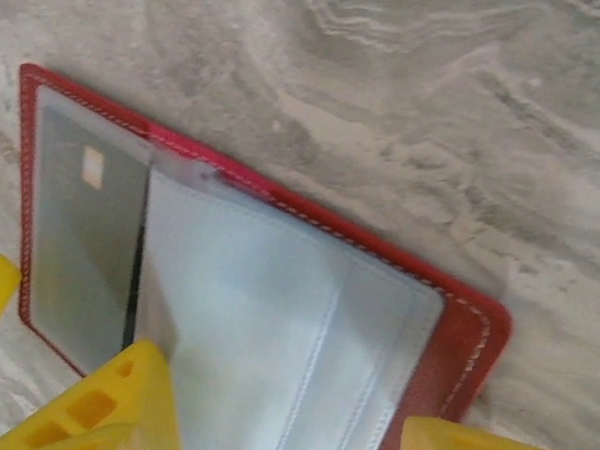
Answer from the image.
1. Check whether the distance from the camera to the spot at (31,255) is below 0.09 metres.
No
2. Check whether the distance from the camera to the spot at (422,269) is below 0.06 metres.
No
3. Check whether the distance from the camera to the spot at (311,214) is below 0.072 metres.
No
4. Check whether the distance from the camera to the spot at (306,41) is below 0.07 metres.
No
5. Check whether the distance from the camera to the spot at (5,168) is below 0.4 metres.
Yes
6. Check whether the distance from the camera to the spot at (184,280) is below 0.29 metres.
Yes
